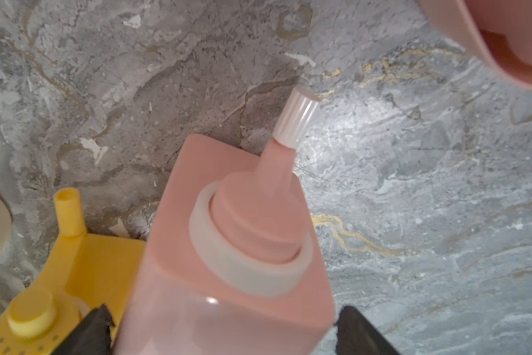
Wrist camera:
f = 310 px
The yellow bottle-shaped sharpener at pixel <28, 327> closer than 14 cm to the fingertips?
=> yes
